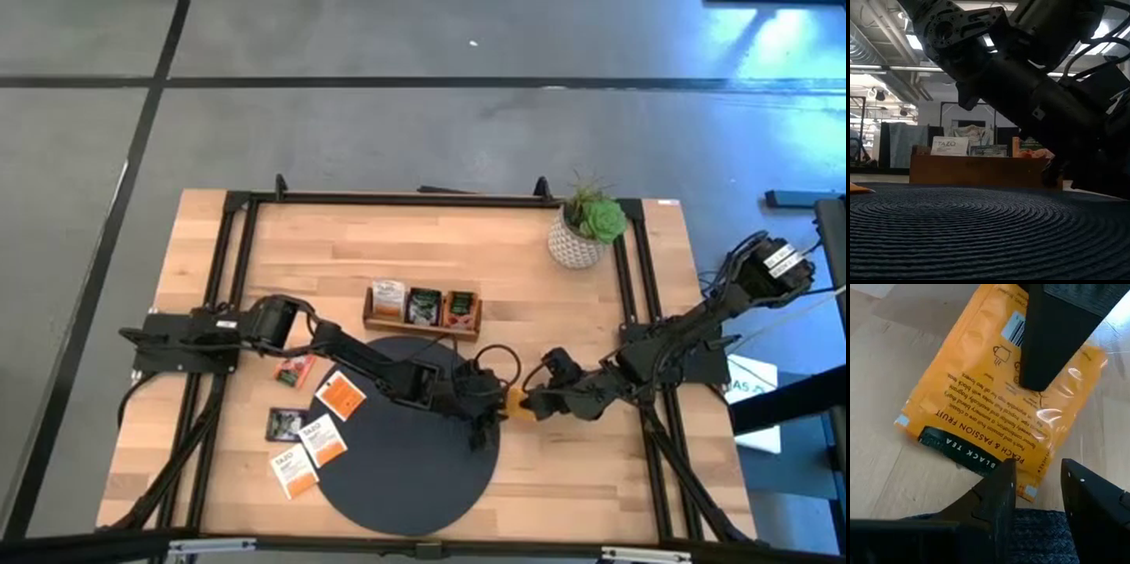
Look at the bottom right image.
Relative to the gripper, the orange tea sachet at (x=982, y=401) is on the left.
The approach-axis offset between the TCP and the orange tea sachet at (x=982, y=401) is 1 cm.
